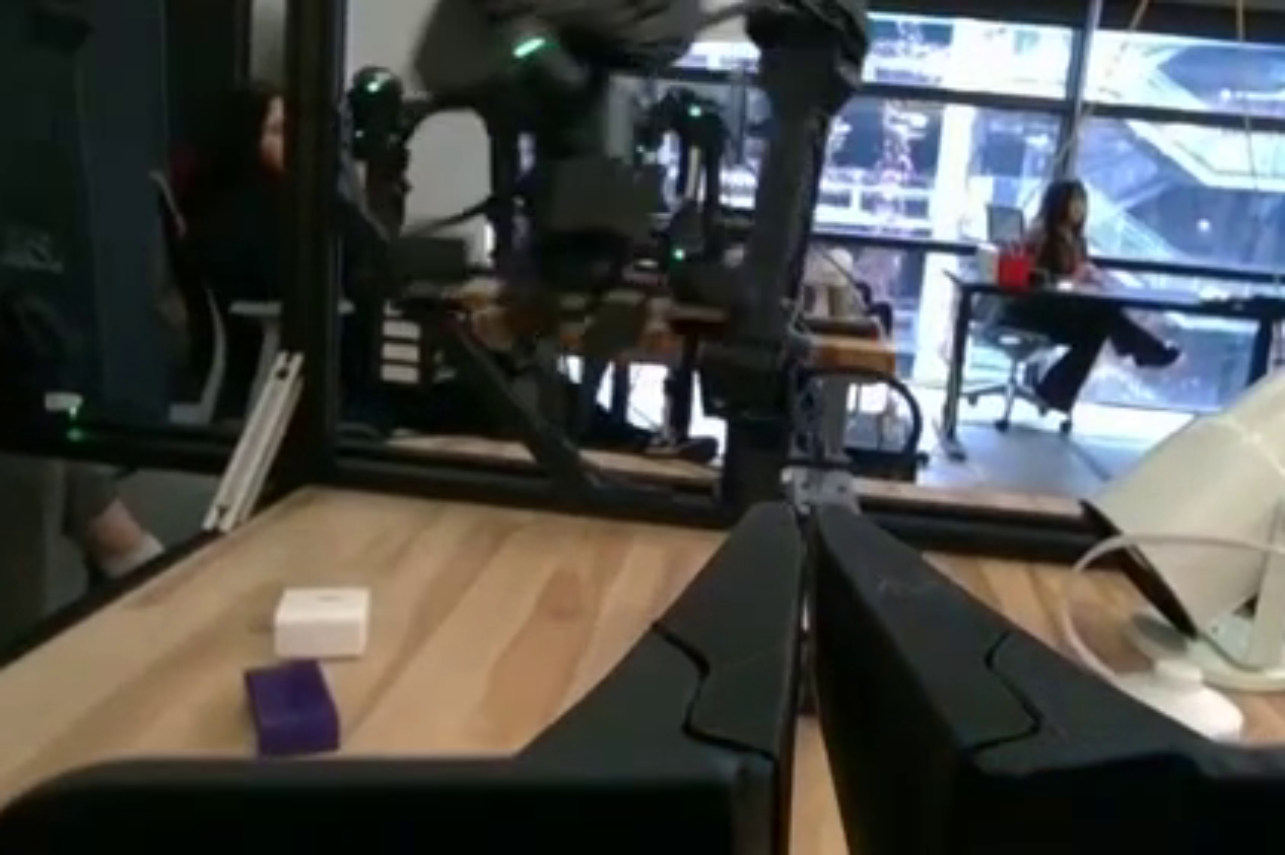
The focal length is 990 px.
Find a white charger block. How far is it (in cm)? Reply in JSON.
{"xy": [321, 619], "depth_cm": 52.3}
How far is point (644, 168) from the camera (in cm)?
51.3
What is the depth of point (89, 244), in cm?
296.5
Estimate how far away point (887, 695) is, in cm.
7.2
